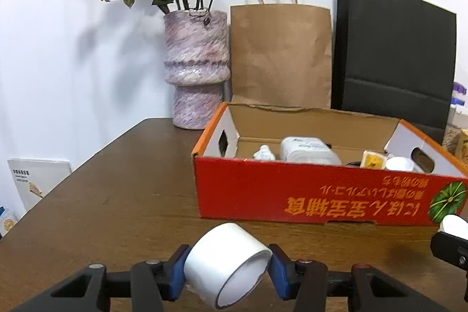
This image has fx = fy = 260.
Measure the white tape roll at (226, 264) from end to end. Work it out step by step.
Real size ≈ 4.1 cm
Edge pixels: (200, 297), (249, 234)
Size in pixels = √((249 − 200)² + (297 − 234)²) = 80 px
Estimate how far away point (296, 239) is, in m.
0.239
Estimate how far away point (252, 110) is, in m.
0.426
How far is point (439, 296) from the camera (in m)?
0.160
